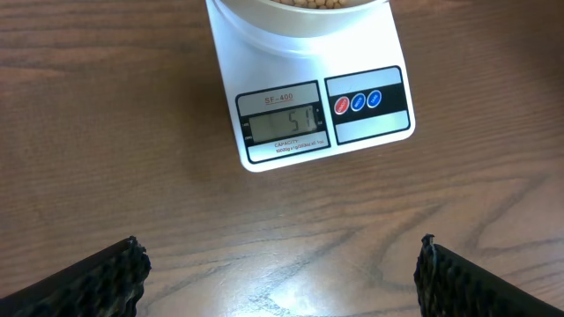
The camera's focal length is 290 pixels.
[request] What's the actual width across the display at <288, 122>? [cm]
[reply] 1.9 cm.
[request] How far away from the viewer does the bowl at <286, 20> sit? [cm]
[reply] 16.4 cm.
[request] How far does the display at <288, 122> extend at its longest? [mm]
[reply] 50 mm.
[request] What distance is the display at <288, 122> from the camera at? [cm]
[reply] 22.6 cm.
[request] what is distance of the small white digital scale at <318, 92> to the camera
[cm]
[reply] 23.0 cm.
